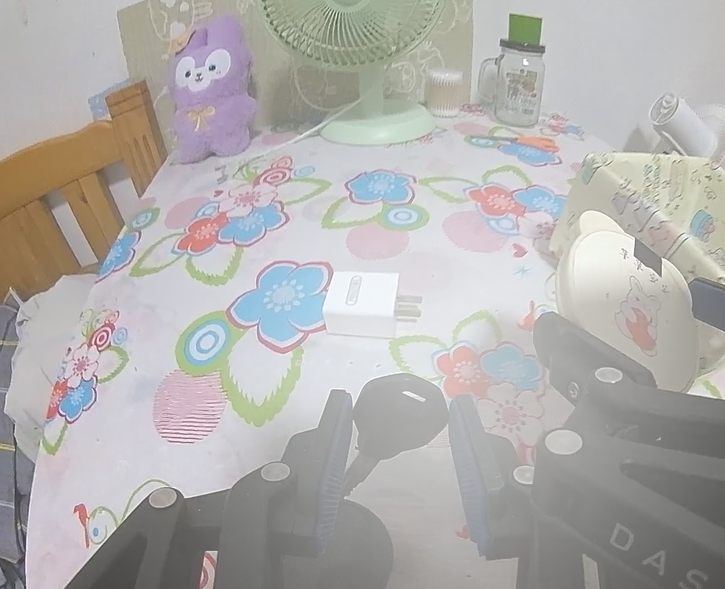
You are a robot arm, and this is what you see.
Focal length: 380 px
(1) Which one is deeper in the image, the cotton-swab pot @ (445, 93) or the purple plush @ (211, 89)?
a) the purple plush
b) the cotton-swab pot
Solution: b
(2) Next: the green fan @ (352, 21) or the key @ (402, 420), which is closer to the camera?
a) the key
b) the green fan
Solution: a
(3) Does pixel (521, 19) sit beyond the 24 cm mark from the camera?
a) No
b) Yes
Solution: b
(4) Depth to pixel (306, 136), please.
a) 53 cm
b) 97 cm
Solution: a
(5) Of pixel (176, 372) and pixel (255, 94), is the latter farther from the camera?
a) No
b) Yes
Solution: b
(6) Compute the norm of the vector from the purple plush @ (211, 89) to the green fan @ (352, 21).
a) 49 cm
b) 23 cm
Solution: b
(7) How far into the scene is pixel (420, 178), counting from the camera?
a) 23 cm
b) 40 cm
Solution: b
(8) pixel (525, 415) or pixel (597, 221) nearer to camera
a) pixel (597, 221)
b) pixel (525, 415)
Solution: a
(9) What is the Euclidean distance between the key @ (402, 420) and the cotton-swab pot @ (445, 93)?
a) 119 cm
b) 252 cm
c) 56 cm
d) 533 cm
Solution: c
